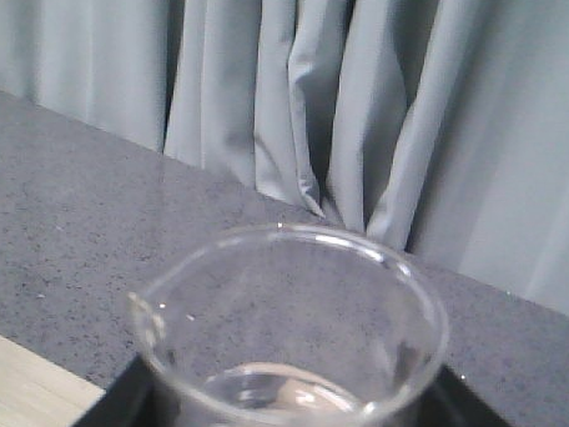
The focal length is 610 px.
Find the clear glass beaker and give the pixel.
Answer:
(292, 367)

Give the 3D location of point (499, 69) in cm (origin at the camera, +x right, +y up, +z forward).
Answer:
(18.0, 12.0, 51.5)

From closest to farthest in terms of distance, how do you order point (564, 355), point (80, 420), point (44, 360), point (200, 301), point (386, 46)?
point (80, 420)
point (200, 301)
point (44, 360)
point (564, 355)
point (386, 46)

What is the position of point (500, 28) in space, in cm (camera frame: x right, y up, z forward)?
(17.5, 15.0, 50.0)

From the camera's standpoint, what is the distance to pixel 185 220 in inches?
21.89

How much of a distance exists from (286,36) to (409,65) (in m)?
0.11

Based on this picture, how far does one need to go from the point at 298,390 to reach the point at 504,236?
47.2 centimetres

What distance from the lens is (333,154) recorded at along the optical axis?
22.96 inches

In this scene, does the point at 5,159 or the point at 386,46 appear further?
the point at 5,159

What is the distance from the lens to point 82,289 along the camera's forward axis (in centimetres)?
43.5

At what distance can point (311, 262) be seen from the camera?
0.12 metres

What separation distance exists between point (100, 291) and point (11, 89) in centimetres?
43.7

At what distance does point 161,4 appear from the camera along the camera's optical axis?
2.083 feet

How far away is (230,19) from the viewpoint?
22.82 inches

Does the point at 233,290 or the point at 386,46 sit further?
the point at 386,46

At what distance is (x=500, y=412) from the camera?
39.9 cm

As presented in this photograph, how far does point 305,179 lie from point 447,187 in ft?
0.44

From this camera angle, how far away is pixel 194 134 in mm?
655
